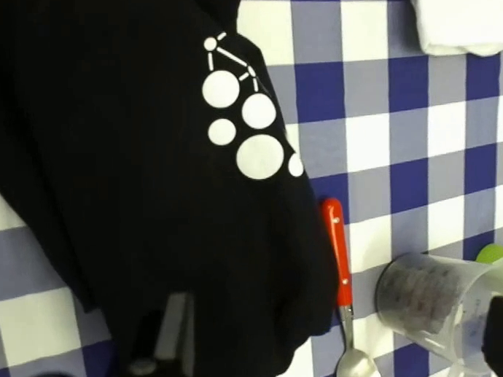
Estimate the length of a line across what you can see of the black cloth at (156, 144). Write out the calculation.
Physical span ≈ 15.5 cm
Edges: (24, 220), (270, 80)
Span in pixels = sqrt((270 - 24)^2 + (220 - 80)^2) = 283 px
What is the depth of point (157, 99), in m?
0.28
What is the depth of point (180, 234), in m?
0.29
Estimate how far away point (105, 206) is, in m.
0.27
